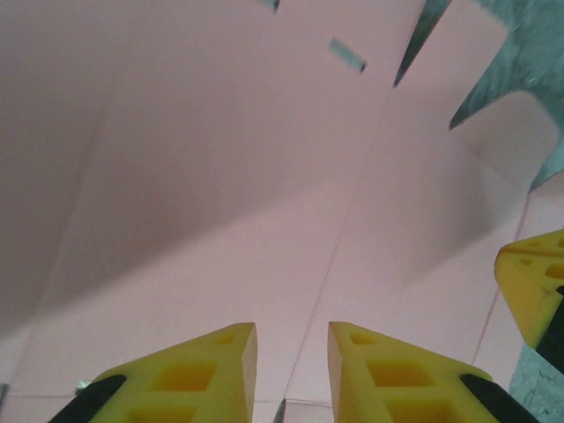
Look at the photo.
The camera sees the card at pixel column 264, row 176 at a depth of 5.3 in.
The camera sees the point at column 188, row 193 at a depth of 4.8 in.
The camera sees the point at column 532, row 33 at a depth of 8.1 in.
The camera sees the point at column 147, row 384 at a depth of 2.4 in.
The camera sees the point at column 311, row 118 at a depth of 5.5 in.
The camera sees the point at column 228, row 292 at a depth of 5.3 in.
